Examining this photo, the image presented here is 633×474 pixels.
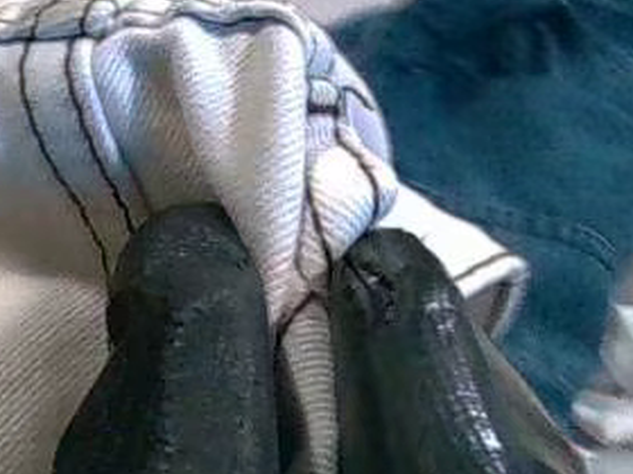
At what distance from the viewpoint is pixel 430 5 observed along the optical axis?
38.0cm

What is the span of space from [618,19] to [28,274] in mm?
387

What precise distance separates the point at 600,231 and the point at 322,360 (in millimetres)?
321

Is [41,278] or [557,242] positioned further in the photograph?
[557,242]

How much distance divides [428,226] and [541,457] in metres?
0.047

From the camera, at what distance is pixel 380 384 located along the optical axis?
6.9 centimetres

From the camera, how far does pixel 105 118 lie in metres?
0.097

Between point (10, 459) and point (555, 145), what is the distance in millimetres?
329

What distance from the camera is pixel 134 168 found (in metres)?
0.097

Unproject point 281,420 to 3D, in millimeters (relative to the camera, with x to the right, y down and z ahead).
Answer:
(-3, 15, 77)

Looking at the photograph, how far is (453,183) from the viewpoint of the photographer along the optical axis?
378mm

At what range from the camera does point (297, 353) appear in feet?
0.268

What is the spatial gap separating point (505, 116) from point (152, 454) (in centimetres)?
35.5

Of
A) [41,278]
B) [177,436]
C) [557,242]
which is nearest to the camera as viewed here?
[177,436]

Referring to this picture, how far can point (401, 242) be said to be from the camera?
3.26 inches

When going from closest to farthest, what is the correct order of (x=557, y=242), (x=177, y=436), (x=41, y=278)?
(x=177, y=436)
(x=41, y=278)
(x=557, y=242)

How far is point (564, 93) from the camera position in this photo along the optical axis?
1.321ft

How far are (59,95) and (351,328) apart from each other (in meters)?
0.045

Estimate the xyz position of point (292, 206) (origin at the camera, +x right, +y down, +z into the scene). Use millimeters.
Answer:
(-2, -3, 87)

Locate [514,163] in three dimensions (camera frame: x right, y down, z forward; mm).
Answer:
(82, -31, 385)

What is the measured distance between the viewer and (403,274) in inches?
3.08

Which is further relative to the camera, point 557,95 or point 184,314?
point 557,95

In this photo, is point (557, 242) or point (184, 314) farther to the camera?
point (557, 242)
